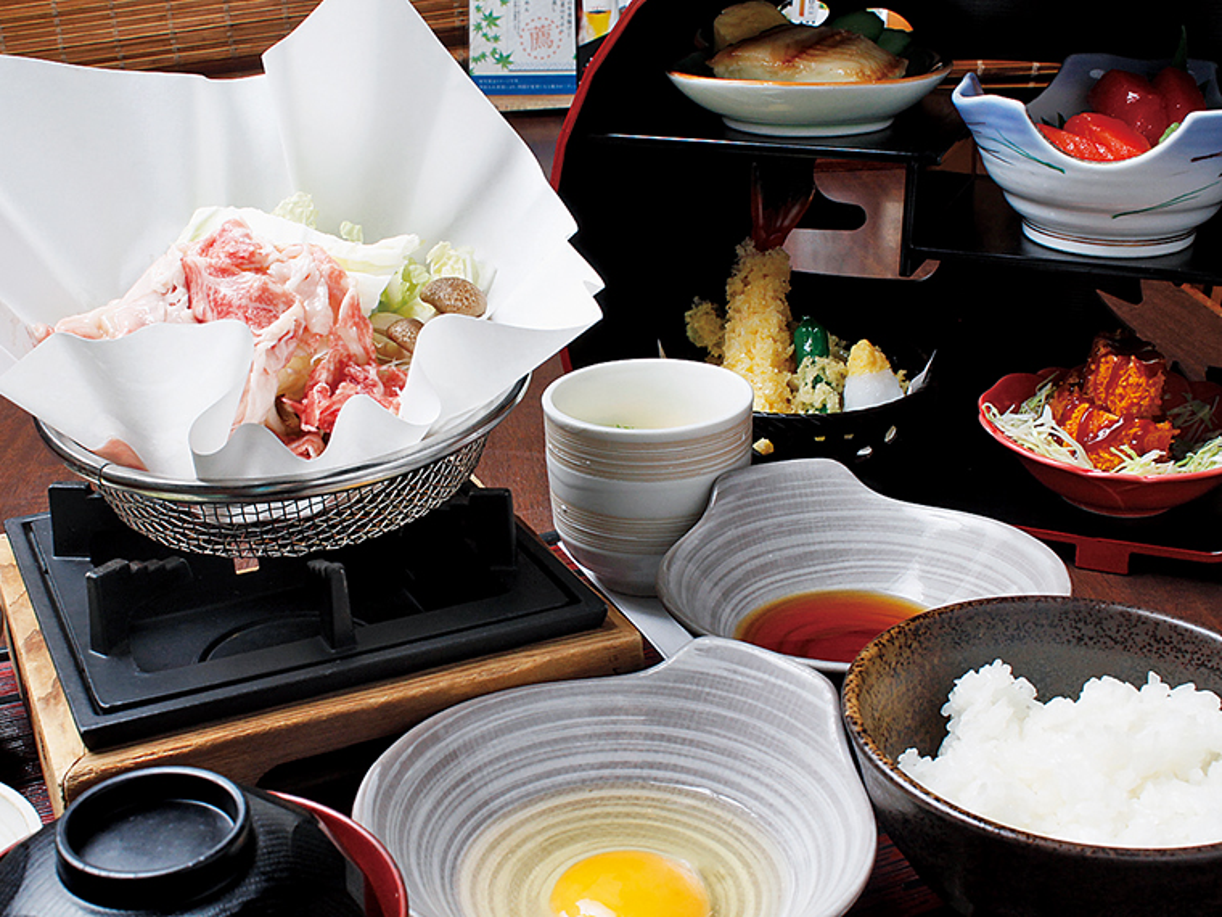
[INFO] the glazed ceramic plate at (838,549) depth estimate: 713 mm
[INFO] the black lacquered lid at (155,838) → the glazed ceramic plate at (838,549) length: 333 mm
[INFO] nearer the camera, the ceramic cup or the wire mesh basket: the wire mesh basket
